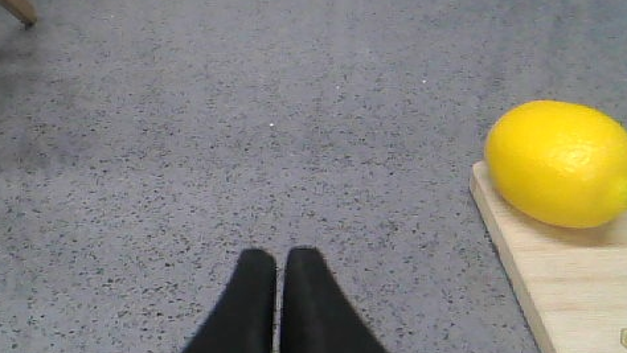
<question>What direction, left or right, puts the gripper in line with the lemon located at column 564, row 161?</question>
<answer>right</answer>
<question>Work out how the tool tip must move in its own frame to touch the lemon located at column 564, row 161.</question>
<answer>right by 14.6 cm, then down by 6.9 cm, then forward by 20.3 cm</answer>
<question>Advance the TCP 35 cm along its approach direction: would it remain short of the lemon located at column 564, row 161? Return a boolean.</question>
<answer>false</answer>
